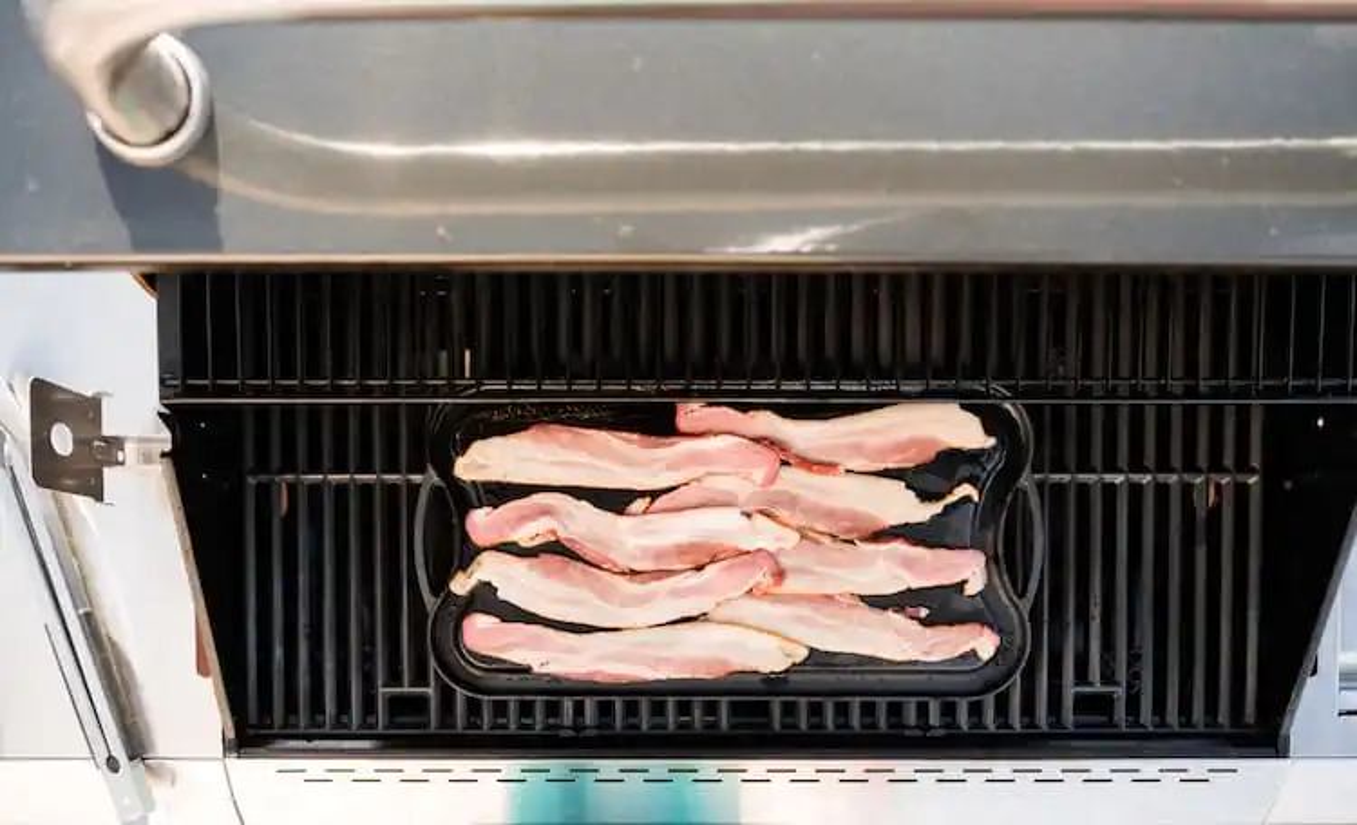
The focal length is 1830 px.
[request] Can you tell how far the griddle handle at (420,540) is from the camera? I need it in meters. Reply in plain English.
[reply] Roughly 1.33m from the viewpoint.
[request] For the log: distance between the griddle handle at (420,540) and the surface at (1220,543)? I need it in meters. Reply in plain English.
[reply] Straight line: 0.58m.
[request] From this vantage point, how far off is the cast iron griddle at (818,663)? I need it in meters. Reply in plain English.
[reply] I'd estimate 1.33m.
